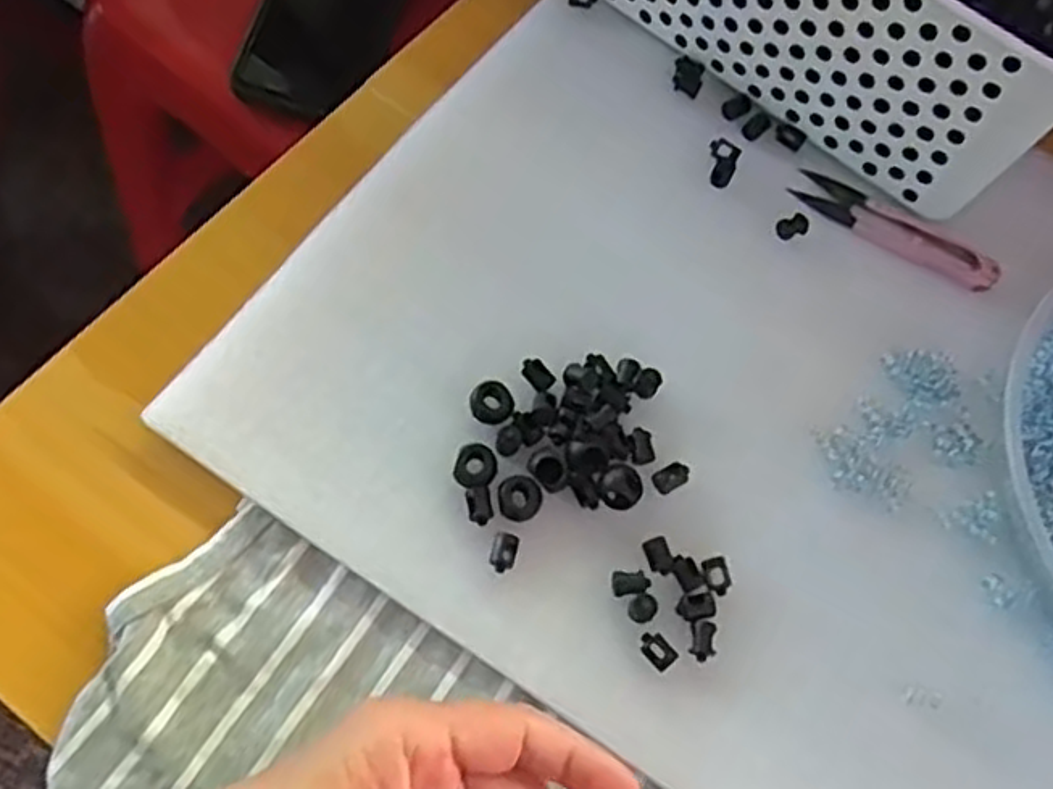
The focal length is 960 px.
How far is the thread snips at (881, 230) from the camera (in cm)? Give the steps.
Edges: (792, 189), (990, 289)
Actual span ≈ 10.6 cm
Span in pixels = sqrt((990 - 792)^2 + (289 - 189)^2) = 222 px
Distance = focal length * actual span / span in pixels = 960 * 10.6 / 222 = 45.8 cm
